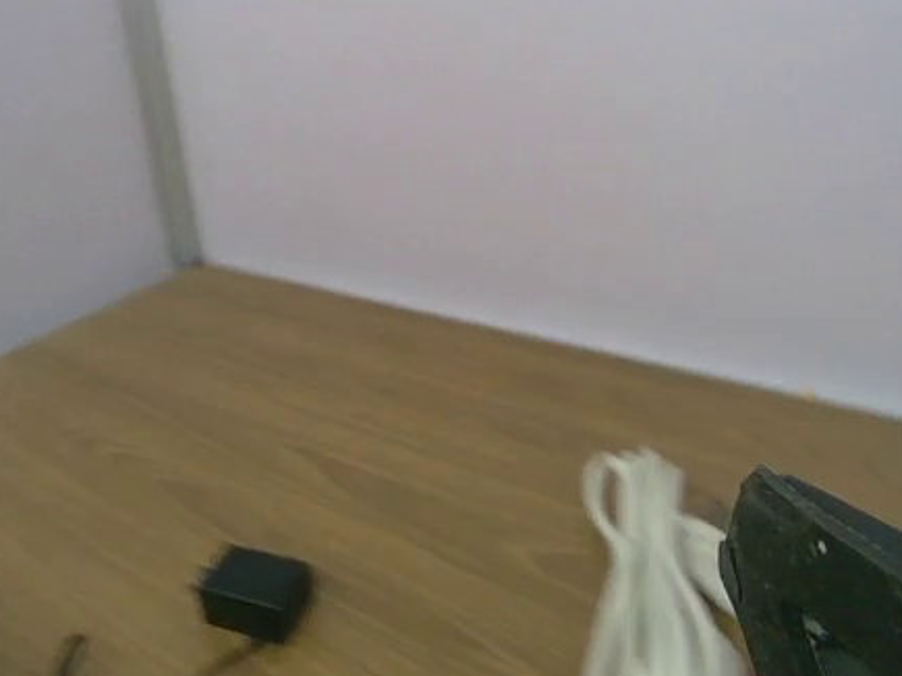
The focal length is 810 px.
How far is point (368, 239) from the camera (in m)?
0.784
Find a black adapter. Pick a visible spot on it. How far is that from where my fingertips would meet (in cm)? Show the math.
Where the fingertips would meet: pixel (357, 525), depth ≈ 9.6 cm
Black adapter: pixel (256, 594), depth ≈ 39.6 cm
Ahead = object depth - fingertip depth = 39.6 - 9.6 = 30.0 cm
Right of the fingertips ≈ -4.8 cm
Down from the fingertips ≈ 13.7 cm
Distance = √(ahead² + right² + down²) = √(30.0² + (-4.8)² + 13.7²) = 33.3 cm
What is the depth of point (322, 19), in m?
0.728
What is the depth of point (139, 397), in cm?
65.0
